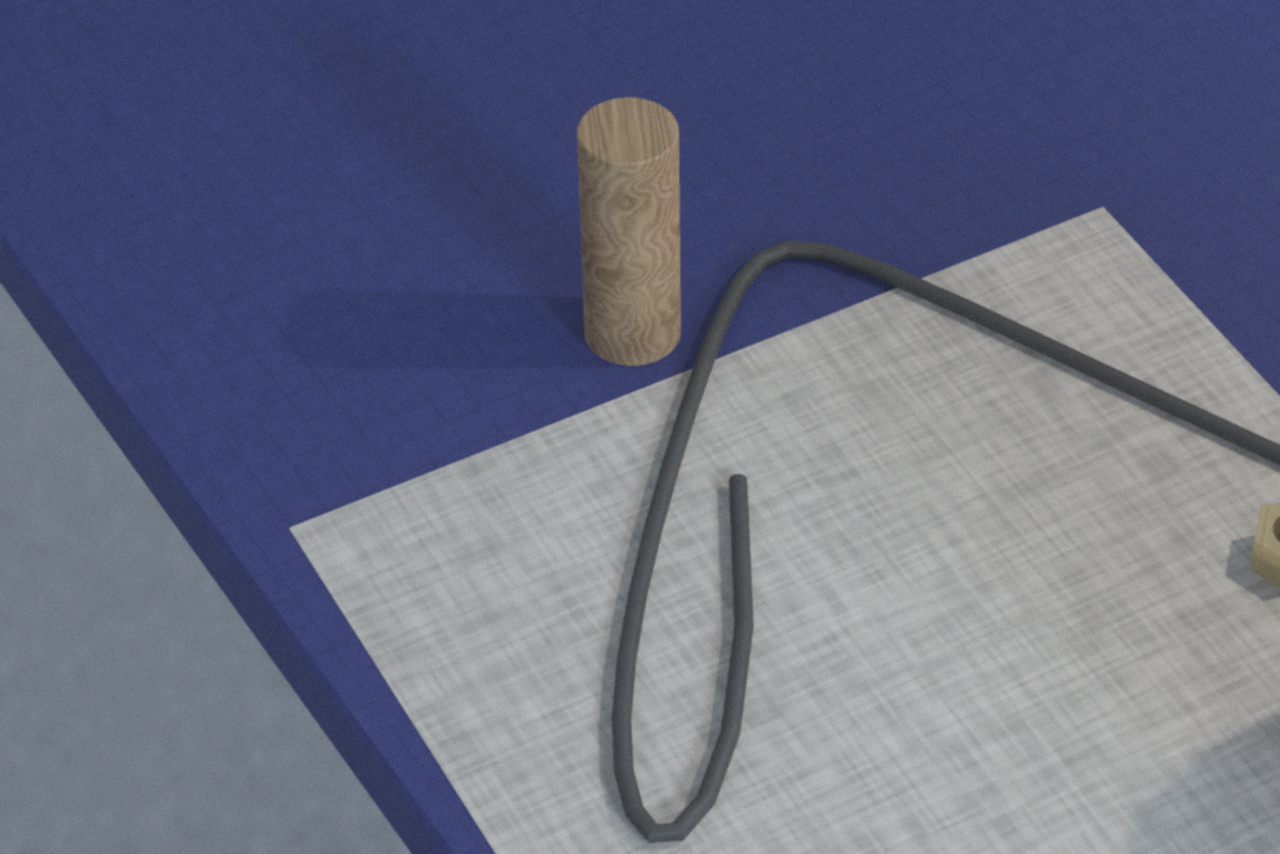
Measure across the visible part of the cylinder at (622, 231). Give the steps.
Real size ≈ 3.1 cm
Endpoints: (581, 232), (679, 231)
Size in pixels = sqrt((679 - 581)^2 + (232 - 231)^2) = 98 px
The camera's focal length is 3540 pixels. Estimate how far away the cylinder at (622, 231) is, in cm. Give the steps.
Depth = focal length * real size / size in pixels = 3540 * 3.1 / 98 = 112.0 cm
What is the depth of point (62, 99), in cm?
126.6
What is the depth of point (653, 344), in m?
1.163
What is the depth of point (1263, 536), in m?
1.093
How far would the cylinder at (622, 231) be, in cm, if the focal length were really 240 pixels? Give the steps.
Depth = focal length * real size / size in pixels = 240 * 3.1 / 98 = 7.6 cm
